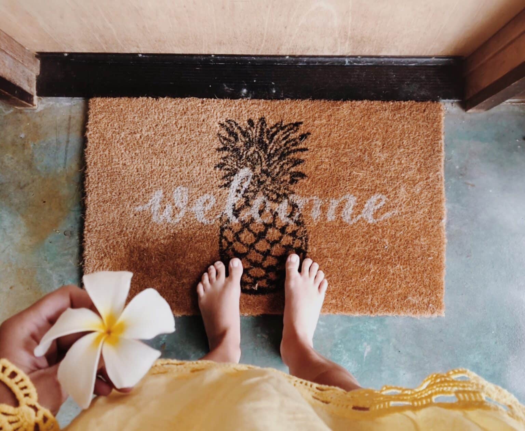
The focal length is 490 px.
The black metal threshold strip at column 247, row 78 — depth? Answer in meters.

1.031 meters.

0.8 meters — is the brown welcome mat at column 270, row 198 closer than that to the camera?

No.

